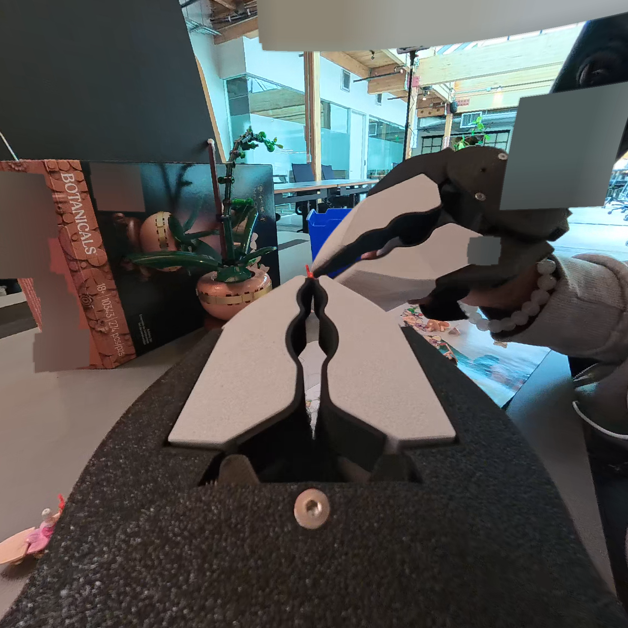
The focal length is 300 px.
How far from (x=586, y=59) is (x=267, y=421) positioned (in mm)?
189

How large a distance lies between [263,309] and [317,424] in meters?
0.154

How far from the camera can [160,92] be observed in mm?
403

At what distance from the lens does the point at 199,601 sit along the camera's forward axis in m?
0.043

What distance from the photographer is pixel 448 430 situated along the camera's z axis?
67 mm

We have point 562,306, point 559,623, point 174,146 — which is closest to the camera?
point 559,623

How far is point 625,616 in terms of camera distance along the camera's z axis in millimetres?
44

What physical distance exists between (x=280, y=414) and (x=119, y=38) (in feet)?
1.736

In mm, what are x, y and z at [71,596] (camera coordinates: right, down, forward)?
(-33, 38, 43)

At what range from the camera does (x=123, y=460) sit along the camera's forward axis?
6.2cm

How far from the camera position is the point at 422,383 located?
0.252ft

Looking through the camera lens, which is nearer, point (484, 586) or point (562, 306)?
point (484, 586)

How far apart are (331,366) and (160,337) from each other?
312 mm

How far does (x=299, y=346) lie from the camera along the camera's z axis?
10.2 cm

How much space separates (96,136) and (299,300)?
401mm

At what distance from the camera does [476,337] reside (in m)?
0.347

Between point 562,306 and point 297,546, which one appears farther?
point 562,306

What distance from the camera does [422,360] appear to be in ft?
0.274

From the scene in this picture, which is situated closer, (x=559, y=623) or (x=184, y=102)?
(x=559, y=623)

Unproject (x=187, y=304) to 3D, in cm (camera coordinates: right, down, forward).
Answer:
(-15.0, -1.2, 35.7)

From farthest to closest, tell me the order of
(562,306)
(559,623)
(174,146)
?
(174,146), (562,306), (559,623)

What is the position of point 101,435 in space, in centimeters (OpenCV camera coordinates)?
(-15.8, 8.9, 22.8)

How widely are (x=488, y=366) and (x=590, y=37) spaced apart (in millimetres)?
249
